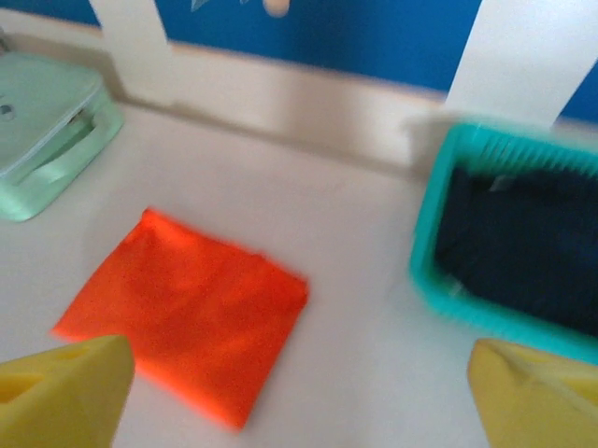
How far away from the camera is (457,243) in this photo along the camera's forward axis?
0.434 metres

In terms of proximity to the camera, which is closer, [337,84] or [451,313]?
[451,313]

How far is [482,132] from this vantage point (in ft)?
1.502

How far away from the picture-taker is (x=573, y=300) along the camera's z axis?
14.18 inches

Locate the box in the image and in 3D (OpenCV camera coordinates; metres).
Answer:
(47, 131), at (-0.352, -0.131, 0.511)

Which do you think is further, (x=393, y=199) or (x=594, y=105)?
(x=393, y=199)

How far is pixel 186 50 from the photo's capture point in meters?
0.551

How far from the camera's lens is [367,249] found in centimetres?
49.1

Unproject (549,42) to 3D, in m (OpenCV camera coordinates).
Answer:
(0.252, -0.181, 0.363)

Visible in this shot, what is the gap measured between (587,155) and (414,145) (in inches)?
7.95

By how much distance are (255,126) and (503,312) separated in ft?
1.498

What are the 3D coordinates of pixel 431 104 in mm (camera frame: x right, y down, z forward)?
(171, -153, 466)

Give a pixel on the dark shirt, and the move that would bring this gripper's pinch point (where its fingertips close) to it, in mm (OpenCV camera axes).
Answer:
(523,253), offset (245, -2, 301)

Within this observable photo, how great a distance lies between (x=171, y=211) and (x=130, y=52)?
0.287 m

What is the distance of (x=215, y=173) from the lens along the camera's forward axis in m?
0.576

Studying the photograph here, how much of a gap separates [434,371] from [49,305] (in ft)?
1.550

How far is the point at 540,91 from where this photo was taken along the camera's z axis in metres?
0.403

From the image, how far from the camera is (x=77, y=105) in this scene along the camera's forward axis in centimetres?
54.1

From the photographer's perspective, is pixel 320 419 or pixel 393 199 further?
pixel 393 199

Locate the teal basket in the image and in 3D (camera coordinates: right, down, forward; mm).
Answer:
[425,262], at (133, 40, 379)
